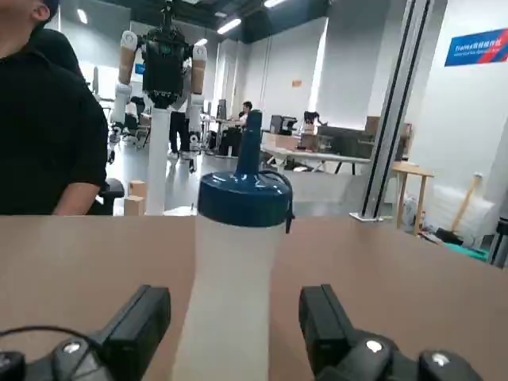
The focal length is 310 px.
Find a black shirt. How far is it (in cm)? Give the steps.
Location: (53, 126)
Endpoints: (53, 64), (53, 209)
Span in pixels = 209 − 64 = 145 px
Real span ≈ 39.6 cm
Distance = focal length × real span ÷ span in pixels = 310 × 39.6 ÷ 145 = 84.7 cm
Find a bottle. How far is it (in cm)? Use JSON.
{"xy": [244, 217], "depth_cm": 16.0}
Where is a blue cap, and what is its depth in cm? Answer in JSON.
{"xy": [246, 198], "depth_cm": 15.8}
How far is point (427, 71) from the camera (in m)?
3.939
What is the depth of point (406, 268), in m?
0.485
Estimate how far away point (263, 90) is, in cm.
666.7
